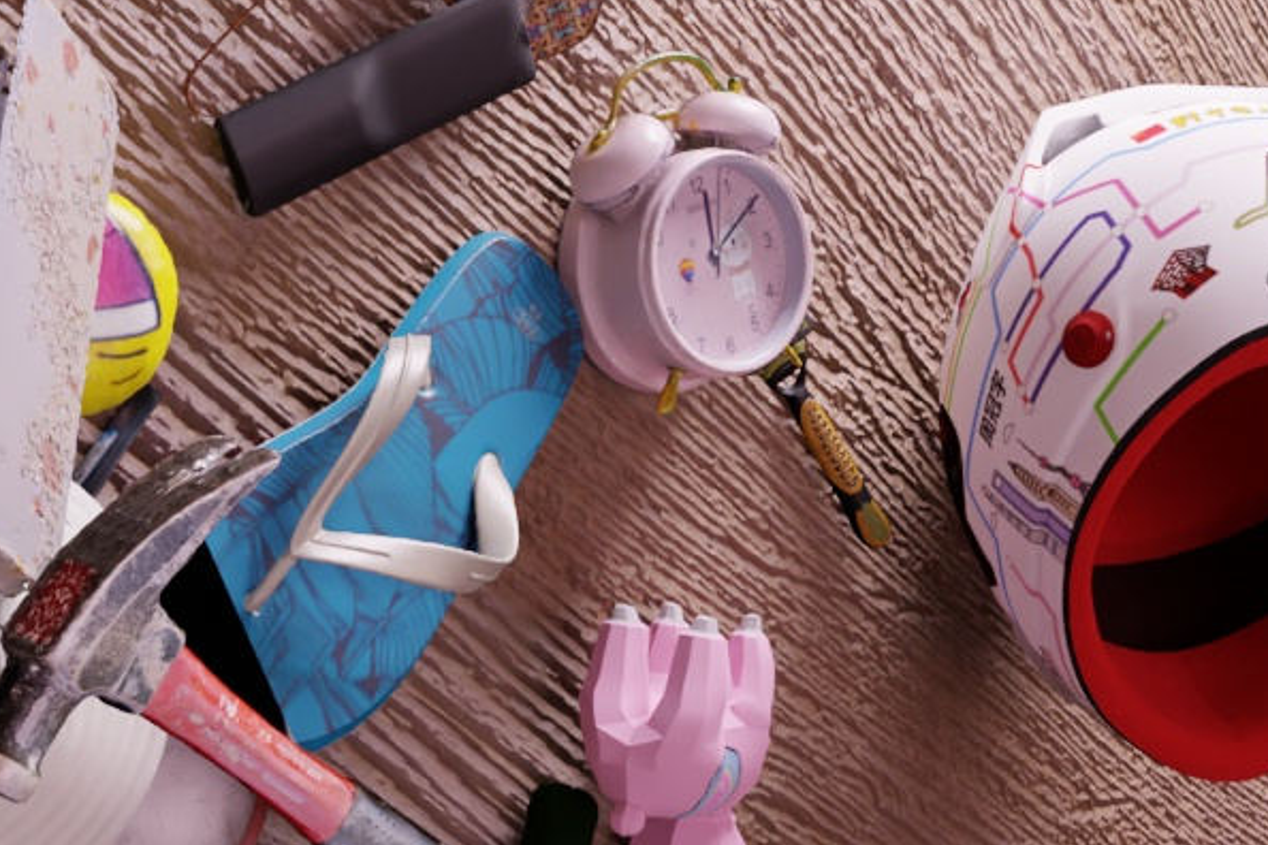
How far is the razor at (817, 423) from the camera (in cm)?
98.4
